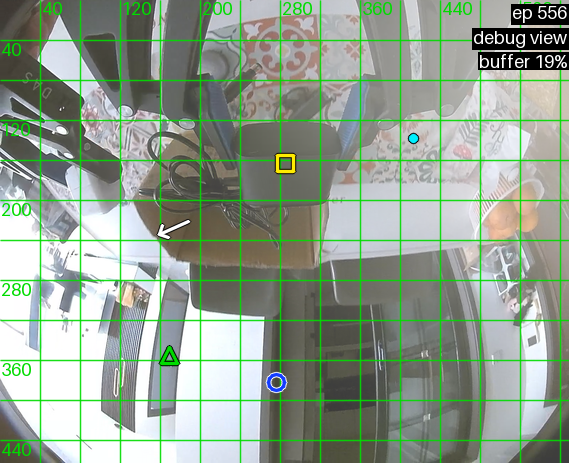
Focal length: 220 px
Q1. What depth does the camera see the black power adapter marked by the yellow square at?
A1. The black power adapter marked by the yellow square sits about 99 mm away.

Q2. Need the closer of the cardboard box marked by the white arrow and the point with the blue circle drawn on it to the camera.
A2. The cardboard box marked by the white arrow is in front.

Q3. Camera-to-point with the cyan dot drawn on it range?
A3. 305 mm or so.

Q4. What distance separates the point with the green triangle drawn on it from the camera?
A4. Roughly 2807 mm.

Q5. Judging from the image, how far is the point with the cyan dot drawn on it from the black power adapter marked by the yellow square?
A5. I get 319 mm.

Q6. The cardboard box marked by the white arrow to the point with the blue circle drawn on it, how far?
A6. 1359 mm

